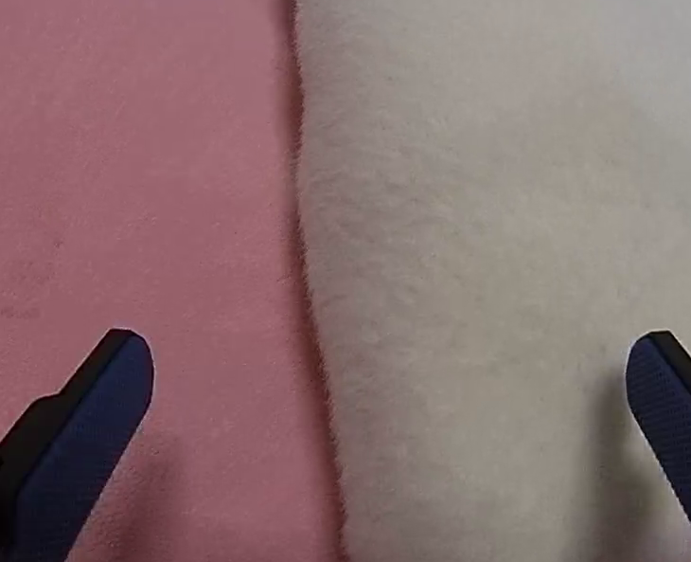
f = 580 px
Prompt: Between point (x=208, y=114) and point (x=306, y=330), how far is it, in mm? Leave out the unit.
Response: 89

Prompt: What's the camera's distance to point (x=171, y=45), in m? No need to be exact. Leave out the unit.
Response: 0.22

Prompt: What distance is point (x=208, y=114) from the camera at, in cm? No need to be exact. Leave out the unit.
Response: 21

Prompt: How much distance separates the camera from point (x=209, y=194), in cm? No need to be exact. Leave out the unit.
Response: 20

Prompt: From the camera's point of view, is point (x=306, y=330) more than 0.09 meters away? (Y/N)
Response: Y

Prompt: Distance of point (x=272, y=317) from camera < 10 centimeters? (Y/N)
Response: N

